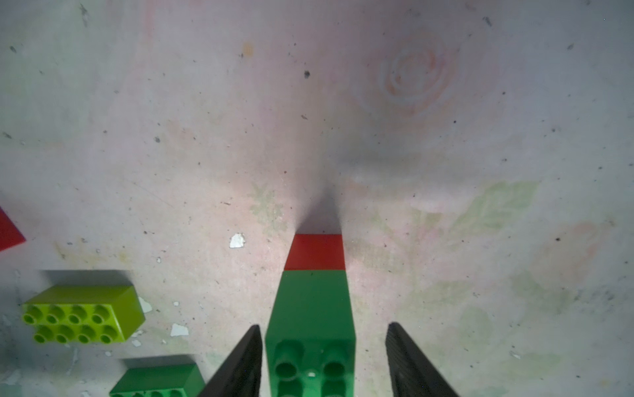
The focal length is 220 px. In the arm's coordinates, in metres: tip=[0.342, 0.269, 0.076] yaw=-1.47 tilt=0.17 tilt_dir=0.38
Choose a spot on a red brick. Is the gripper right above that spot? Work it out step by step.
Red brick: pixel (316, 252)
Spot straight below the gripper: (321, 332)
Error right in the picture ≈ -0.004 m
Error up in the picture ≈ 0.016 m
Picture right, in the arm's axes = (cos(yaw), sin(yaw)) = (cos(-1.47), sin(-1.47)) = (0.101, -0.995)
Picture up, in the arm's axes = (-sin(yaw), cos(yaw)) = (0.995, 0.101)
Move = error right × picture right + error up × picture up = -0.004 × (0.101, -0.995) + 0.016 × (0.995, 0.101) = (0.016, 0.006) m
Goal = tip + move = (0.342, 0.269) + (0.016, 0.006) = (0.358, 0.275) m
Distance to move = √(0.016² + 0.006²) = 0.017 m
Lined up (within 0.02 m)? 0.017 < 0.02, so yes
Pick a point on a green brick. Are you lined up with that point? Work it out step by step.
Green brick: pixel (310, 309)
Spot straight below the gripper: (321, 332)
Error right in the picture ≈ -0.004 m
Error up in the picture ≈ 0.016 m
Picture right, in the arm's axes = (cos(yaw), sin(yaw)) = (cos(-1.47), sin(-1.47)) = (0.101, -0.995)
Picture up, in the arm's axes = (-sin(yaw), cos(yaw)) = (0.995, 0.101)
Move = error right × picture right + error up × picture up = -0.004 × (0.101, -0.995) + 0.016 × (0.995, 0.101) = (0.016, 0.006) m
Goal = tip + move = (0.342, 0.269) + (0.016, 0.006) = (0.358, 0.275) m
Distance to move = √(0.016² + 0.006²) = 0.017 m
Lined up (within 0.02 m)? 0.017 < 0.02, so yes
